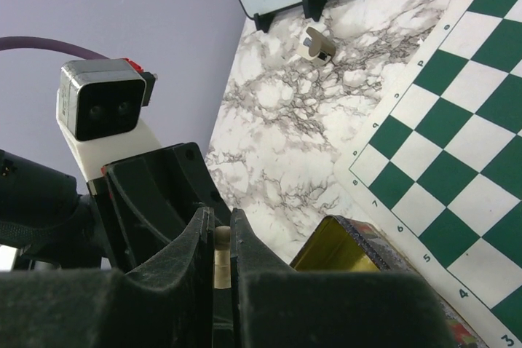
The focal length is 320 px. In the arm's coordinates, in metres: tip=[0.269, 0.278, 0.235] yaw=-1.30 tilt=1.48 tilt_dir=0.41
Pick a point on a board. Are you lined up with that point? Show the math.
Board: pixel (438, 169)
Where the gripper would land if lowered straight down: (457, 271)
Gap right in the picture ≈ 0.016 m (as if seen from straight overhead; perspective puts the point's pixel left of the landing spot)
Gap up in the picture ≈ 0.087 m
Picture right, in the arm's axes = (cos(yaw), sin(yaw)) = (cos(-1.30), sin(-1.30)) = (0.267, -0.964)
Picture up, in the arm's axes = (-sin(yaw), cos(yaw)) = (0.964, 0.267)
Move = gap right × picture right + gap up × picture up = 0.016 × (0.267, -0.964) + 0.087 × (0.964, 0.267) = (0.088, 0.008) m
Goal = tip + move = (0.269, 0.278) + (0.088, 0.008) = (0.357, 0.286) m
Distance to move = √(0.088² + 0.008²) = 0.088 m
Lined up (within 0.02 m)? 0.088 ≥ 0.02, so no
